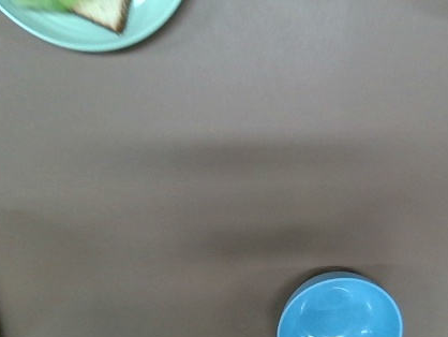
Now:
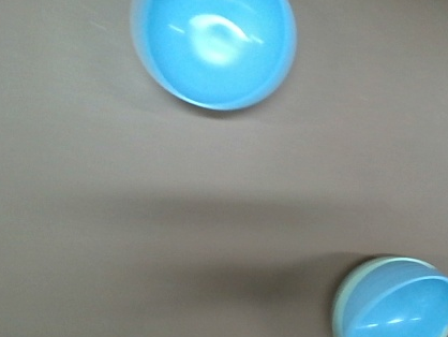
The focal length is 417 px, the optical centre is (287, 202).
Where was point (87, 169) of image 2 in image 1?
[389, 76]
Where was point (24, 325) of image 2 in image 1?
[327, 232]
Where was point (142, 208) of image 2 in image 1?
[438, 113]
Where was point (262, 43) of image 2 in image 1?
out of view
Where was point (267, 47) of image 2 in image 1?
out of view
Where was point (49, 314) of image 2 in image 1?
[349, 221]
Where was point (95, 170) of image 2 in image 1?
[397, 77]
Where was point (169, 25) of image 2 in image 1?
out of view
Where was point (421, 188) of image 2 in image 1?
out of view
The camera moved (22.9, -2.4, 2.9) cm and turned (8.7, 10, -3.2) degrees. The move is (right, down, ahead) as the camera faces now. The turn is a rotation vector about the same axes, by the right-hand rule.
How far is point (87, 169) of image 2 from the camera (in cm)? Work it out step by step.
Same point in image 1: (389, 76)
Lens distortion: small
Corrected for the turn = (389, 76) rotated by (-8.7, -10, 3.2) degrees = (317, 149)
Parallax in x = 317 − 87 = 230 px
Pixels from centre = 317 − 287 = 30 px
Depth = (focal length × move right − pixels from centre × move ahead) / parallax = (417 × 22.9 − 30 × 2.9) / 230 = (9549.3 − 87) / 230 = 9462.3 / 230 = 41.1 cm
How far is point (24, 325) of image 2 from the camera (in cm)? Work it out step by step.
Same point in image 1: (327, 232)
Lens distortion: small
Corrected for the turn = (327, 232) rotated by (-8.7, -10, 3.2) degrees = (250, 297)
Parallax in x = 250 − 24 = 226 px
Pixels from centre = 250 − 287 = -37 px
Depth = (focal length × move right − pixels from centre × move ahead) / parallax = (417 × 22.9 − (-37) × 2.9) / 226 = (9549.3 − (-107.3)) / 226 = 9656.6 / 226 = 42.7 cm
